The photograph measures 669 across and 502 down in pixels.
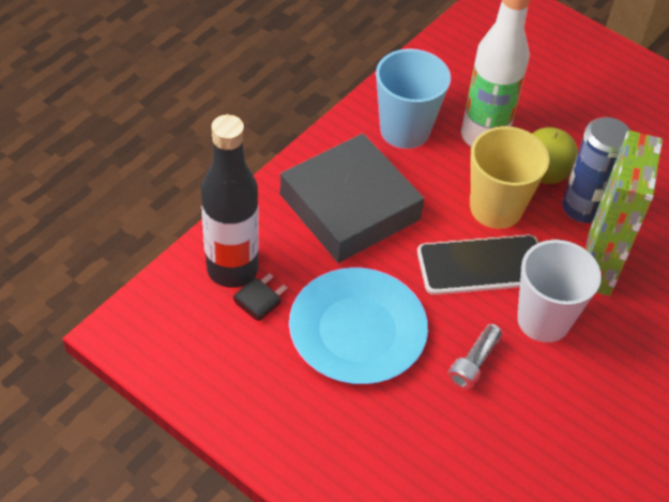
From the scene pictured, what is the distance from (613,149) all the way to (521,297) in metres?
0.196

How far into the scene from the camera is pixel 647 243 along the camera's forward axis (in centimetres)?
134.9

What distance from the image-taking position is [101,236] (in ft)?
7.421

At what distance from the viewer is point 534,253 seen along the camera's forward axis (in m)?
1.223

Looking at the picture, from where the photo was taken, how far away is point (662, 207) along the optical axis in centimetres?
138.5

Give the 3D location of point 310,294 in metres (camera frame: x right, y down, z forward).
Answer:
(-0.026, 0.049, 1.263)

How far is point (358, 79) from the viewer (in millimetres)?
2566

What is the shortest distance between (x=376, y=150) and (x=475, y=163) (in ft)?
0.443

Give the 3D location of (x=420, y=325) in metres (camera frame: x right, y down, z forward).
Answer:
(0.094, 0.082, 1.244)

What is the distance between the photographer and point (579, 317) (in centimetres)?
127.9

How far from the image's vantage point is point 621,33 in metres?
2.619

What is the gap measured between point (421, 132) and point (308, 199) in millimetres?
183

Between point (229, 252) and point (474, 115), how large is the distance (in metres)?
0.368

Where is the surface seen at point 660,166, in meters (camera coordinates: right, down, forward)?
(0.408, -0.106, 1.425)

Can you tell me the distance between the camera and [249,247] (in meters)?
1.234

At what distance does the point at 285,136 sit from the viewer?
245.0 cm

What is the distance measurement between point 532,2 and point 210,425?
31.18 inches

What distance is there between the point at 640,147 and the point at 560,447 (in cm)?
32.6
